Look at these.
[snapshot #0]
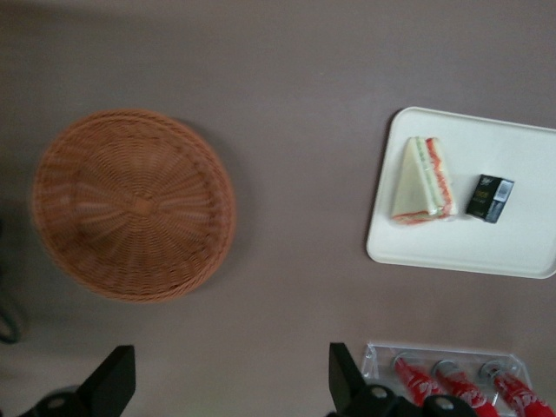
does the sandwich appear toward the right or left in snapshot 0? Right
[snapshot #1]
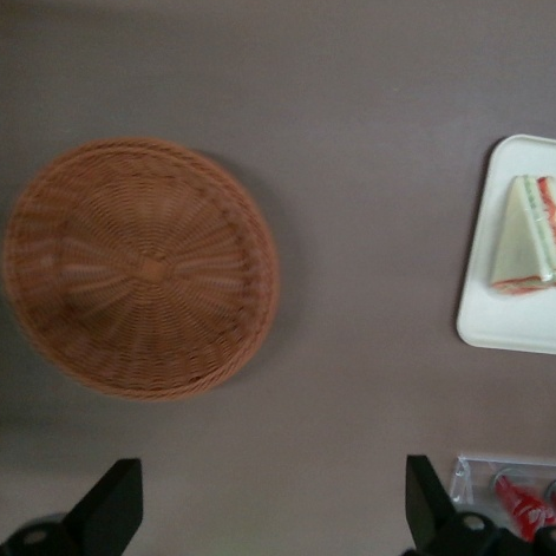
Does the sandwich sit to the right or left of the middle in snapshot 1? Right
